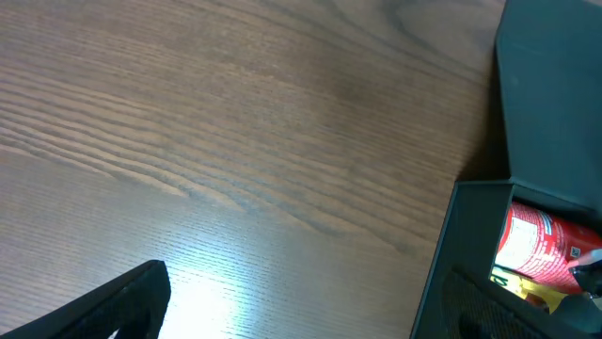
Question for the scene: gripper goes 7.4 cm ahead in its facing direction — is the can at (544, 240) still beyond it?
yes
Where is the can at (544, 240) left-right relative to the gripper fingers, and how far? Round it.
right: 0.20 m
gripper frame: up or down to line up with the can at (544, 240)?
down
